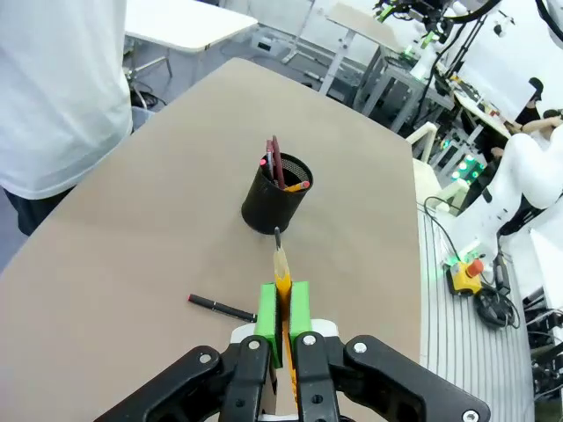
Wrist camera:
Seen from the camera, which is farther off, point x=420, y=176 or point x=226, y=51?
point x=226, y=51
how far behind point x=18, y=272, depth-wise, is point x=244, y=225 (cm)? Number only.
18.9
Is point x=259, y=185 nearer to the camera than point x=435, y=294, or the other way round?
point x=259, y=185
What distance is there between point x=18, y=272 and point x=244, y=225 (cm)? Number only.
34.3
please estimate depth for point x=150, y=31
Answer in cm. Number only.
84.8
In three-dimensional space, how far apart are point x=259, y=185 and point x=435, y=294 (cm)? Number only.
57.1
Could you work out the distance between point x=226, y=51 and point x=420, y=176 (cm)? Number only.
279.7
